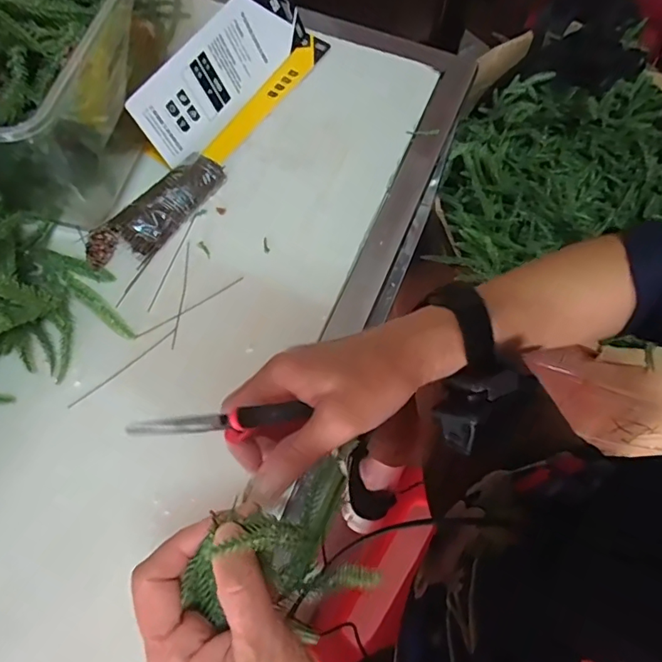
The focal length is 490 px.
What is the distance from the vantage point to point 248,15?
0.473 meters

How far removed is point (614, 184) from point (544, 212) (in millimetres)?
193

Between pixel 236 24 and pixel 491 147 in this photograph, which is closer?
pixel 236 24

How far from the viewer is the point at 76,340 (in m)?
0.396

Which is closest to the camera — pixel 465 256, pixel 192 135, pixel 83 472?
pixel 83 472

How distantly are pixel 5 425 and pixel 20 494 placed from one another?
2.10 inches

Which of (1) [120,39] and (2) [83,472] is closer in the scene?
(2) [83,472]

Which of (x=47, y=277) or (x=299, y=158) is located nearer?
(x=47, y=277)

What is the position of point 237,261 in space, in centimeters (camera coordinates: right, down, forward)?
(-8.1, -6.1, 43.1)

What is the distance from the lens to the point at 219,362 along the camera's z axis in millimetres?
399

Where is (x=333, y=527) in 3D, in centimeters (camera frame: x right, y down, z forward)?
(0.5, 35.2, 88.4)

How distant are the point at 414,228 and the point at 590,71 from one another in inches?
16.74

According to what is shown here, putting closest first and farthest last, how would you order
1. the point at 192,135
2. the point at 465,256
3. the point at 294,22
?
the point at 192,135
the point at 294,22
the point at 465,256

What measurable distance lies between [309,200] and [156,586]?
0.341 m

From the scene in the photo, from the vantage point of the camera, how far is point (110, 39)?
43.2 cm

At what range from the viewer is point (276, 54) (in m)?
0.511

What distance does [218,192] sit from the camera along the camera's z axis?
1.493 feet

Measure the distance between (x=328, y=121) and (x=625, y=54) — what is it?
646 mm

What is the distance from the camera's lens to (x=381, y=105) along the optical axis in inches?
19.92

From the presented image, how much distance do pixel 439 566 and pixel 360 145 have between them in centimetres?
39.4

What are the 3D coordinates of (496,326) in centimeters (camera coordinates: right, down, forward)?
(9.9, -0.3, 29.6)

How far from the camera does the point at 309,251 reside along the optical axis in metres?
0.439

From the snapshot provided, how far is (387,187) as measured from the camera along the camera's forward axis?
0.461 meters
